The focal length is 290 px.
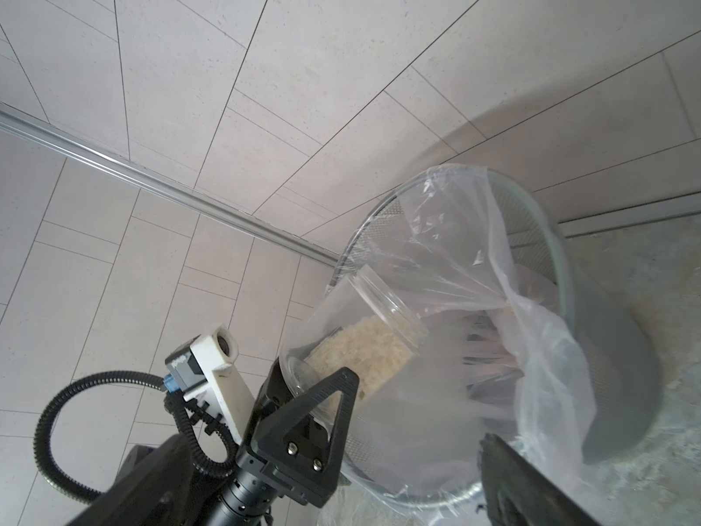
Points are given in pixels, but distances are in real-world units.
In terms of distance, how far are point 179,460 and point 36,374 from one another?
663 mm

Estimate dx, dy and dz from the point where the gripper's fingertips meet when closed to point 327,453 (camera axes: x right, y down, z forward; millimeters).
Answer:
(-12, 84, 131)

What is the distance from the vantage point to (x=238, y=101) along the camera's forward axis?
0.374 metres

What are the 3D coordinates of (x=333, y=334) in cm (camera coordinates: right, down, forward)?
(-1.8, 6.5, 28.0)

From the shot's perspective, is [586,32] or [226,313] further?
[226,313]

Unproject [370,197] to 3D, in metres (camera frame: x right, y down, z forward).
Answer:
(0.033, -0.106, 0.530)

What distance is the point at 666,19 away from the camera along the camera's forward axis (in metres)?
0.234

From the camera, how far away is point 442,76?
11.57 inches

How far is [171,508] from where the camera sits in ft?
0.253

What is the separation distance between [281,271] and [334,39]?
55.0 cm

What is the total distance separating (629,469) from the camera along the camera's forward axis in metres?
0.323

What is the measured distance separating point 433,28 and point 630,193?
1.061ft

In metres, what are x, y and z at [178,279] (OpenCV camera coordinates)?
(-0.382, 0.035, 0.622)

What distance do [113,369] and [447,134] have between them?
69.6 cm

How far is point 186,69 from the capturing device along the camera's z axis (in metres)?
0.343

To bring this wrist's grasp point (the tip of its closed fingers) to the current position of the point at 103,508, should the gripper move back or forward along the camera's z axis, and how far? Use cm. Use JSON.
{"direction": "back", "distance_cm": 3.2}

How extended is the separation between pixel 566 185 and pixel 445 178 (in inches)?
9.08

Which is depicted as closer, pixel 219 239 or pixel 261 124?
pixel 261 124

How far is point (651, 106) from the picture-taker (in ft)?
0.956

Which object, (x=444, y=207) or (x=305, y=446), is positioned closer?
(x=305, y=446)

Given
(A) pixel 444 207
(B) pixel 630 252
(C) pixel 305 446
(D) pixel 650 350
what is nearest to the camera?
(C) pixel 305 446

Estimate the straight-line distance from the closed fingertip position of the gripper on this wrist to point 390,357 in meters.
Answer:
0.174

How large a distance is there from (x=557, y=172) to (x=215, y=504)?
505 mm

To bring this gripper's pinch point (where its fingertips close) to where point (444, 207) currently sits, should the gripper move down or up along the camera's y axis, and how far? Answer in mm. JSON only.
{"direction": "up", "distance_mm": 104}

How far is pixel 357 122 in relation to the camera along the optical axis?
14.51 inches

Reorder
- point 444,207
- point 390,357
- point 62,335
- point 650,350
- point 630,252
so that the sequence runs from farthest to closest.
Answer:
1. point 62,335
2. point 630,252
3. point 650,350
4. point 444,207
5. point 390,357

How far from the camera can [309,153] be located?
0.446 m
